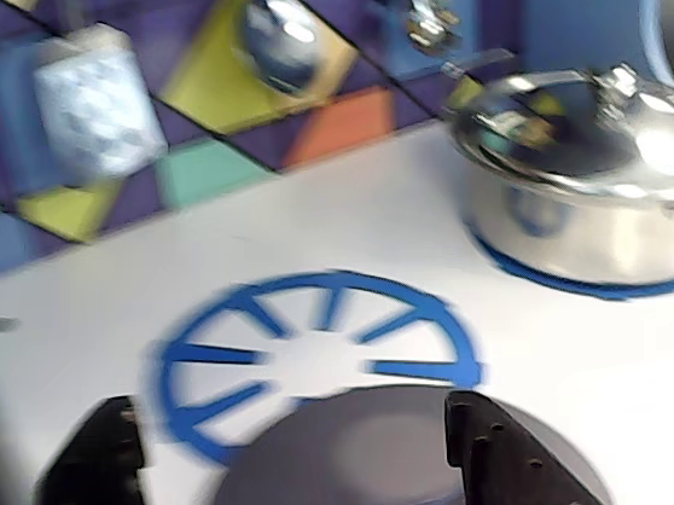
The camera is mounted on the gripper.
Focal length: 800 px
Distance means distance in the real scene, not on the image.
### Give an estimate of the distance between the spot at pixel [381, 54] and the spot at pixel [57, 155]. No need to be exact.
about 15 centimetres

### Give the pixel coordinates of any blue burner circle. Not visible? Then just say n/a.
[323, 347]

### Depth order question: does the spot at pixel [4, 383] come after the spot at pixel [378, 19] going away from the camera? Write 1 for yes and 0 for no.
0

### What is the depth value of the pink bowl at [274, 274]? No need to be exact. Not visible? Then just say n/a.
n/a

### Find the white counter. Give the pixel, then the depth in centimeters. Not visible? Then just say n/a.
[359, 213], 32 centimetres

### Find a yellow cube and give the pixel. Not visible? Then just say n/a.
n/a

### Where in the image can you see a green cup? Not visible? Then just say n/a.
n/a

